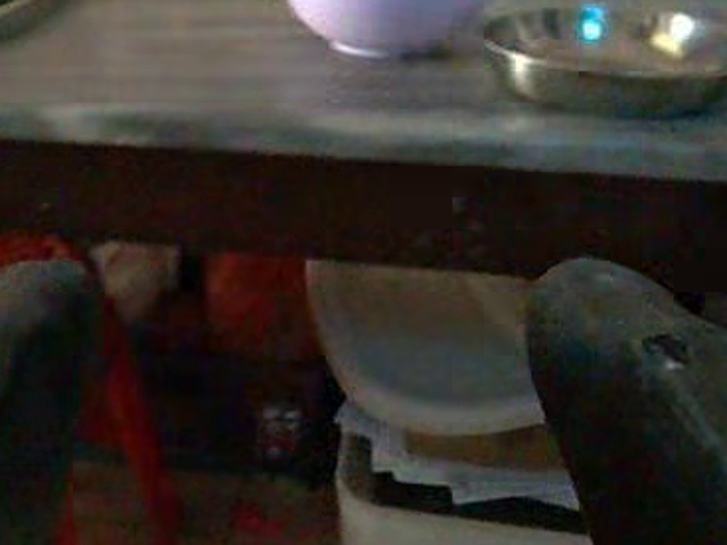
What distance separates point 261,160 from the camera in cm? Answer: 38.8 cm
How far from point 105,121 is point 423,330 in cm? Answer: 57.8 cm
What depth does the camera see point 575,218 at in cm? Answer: 39.6 cm
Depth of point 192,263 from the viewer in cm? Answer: 106.9 cm
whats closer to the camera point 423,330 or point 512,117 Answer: point 512,117
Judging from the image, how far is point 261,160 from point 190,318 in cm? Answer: 69.7 cm
